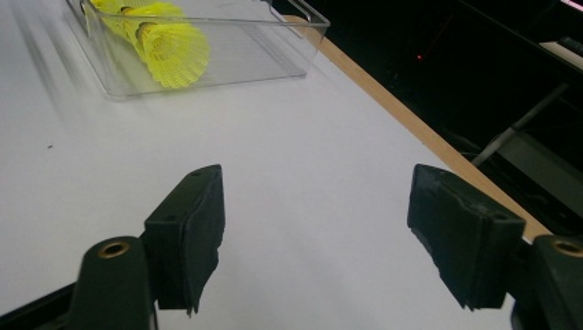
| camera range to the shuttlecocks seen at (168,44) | 26.0 centimeters. |
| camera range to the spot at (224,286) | 19.2 centimeters. |
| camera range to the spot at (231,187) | 24.8 centimeters. |
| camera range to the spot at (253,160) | 27.7 centimeters. |
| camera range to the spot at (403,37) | 139.9 centimeters. |
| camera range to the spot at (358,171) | 31.8 centimeters. |
